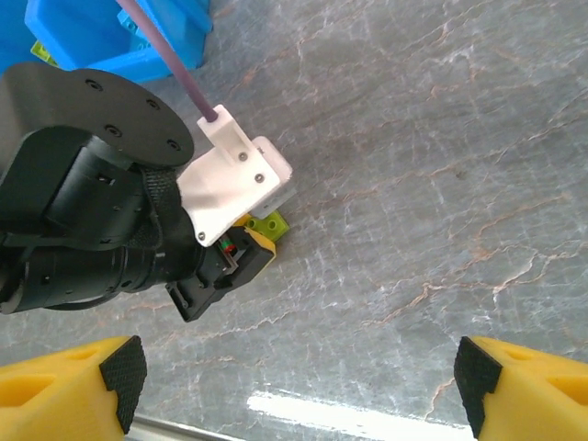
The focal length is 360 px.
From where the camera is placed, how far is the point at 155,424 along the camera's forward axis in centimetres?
36.3

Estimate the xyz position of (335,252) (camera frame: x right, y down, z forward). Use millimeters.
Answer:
(33, 30, 312)

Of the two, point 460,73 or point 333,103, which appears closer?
point 460,73

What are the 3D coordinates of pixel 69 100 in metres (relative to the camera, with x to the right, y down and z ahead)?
(-0.083, -0.043, 0.129)

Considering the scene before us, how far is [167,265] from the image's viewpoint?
22.4cm

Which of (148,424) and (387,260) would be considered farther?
(148,424)

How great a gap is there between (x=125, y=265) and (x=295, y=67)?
259mm

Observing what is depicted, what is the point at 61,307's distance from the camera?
0.200m

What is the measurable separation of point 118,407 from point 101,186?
0.292 feet

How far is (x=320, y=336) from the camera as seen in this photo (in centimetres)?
30.6

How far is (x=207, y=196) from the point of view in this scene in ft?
0.738

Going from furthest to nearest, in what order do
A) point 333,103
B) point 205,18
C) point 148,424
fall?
point 205,18
point 148,424
point 333,103

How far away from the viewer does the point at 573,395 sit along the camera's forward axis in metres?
0.071

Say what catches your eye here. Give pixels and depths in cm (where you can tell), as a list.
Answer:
- lime brick (271, 223)
- white bracket (234, 179): 22.2 cm

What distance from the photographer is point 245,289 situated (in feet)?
1.128

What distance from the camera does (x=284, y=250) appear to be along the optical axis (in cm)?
33.4

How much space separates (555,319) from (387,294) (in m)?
0.113

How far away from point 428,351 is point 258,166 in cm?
18.7
